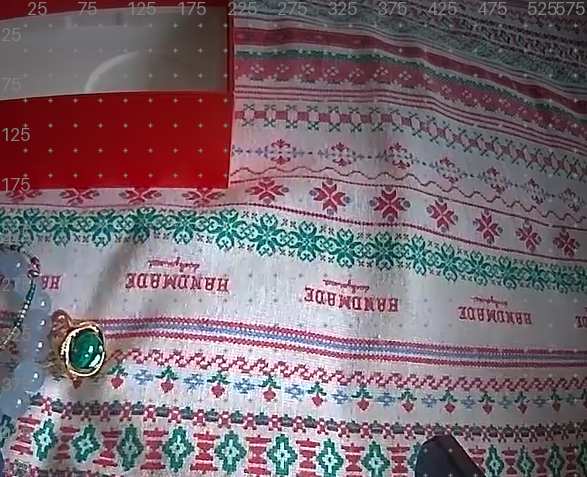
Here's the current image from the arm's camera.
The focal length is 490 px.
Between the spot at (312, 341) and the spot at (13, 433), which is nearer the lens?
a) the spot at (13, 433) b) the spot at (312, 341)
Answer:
a
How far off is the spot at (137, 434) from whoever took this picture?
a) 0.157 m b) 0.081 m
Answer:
a
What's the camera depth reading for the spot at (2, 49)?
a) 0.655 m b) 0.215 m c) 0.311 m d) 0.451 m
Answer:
b
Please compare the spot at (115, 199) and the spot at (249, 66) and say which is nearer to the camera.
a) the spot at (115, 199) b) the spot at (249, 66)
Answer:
a
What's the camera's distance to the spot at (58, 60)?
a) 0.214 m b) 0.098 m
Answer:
a
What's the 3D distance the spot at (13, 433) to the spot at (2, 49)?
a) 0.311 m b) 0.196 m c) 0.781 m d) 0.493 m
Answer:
b
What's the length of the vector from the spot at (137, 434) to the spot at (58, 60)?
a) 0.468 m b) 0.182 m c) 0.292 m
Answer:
b
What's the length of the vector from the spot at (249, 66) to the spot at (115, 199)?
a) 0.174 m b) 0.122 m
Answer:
b
